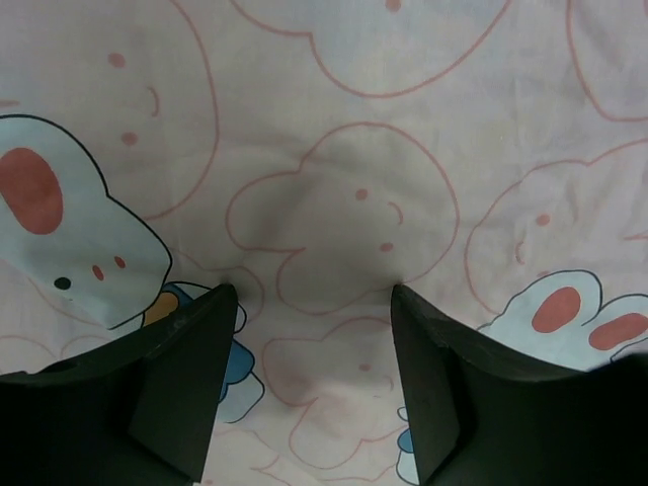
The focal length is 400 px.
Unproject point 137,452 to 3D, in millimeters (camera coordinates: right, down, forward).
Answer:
(-36, 39, 75)

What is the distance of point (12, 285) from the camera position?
0.153m

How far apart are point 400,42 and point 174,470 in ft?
0.397

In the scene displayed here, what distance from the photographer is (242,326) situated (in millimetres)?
155

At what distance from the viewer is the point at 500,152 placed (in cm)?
11.8

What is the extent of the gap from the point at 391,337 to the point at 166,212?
0.312 ft

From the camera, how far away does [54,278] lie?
0.477 ft

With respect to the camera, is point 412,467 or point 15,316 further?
point 412,467

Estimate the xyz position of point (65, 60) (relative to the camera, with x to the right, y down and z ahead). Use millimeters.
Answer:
(-74, -53, 110)

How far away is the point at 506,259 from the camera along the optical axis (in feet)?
0.448

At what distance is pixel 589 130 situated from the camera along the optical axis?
114mm

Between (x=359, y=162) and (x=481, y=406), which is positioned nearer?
(x=481, y=406)

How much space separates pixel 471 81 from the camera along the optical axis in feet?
0.355

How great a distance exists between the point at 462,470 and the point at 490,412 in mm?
26

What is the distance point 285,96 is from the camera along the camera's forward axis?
0.112 m

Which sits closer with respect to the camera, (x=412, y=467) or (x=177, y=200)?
(x=177, y=200)

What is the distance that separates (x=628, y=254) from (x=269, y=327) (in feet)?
0.427

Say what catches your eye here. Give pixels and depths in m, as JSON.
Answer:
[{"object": "printed fabric", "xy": [334, 204], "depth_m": 0.129}]
